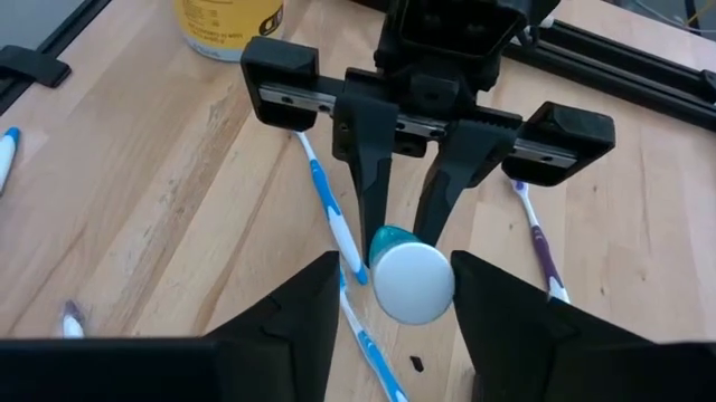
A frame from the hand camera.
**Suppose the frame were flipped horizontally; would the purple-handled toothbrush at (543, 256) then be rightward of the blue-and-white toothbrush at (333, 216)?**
no

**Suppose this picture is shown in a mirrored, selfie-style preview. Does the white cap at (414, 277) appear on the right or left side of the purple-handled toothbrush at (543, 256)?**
right

